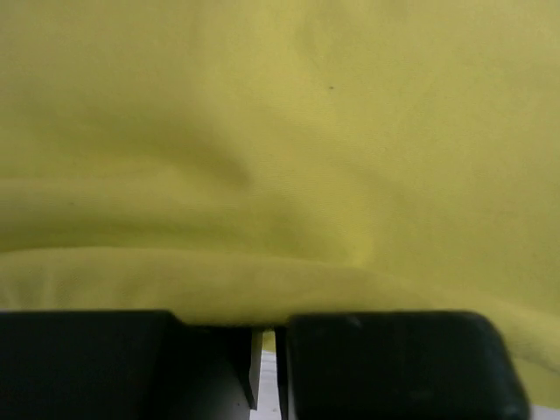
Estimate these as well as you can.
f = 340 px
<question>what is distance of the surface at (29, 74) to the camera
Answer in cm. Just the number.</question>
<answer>12.1</answer>
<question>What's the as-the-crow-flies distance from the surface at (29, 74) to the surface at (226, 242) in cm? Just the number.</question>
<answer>9.2</answer>
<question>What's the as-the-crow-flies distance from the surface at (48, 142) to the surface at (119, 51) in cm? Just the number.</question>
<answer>4.3</answer>
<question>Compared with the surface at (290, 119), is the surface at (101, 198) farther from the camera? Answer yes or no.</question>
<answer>no</answer>
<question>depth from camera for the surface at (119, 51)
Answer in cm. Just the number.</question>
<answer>12.9</answer>
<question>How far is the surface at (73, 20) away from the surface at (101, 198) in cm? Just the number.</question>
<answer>6.8</answer>
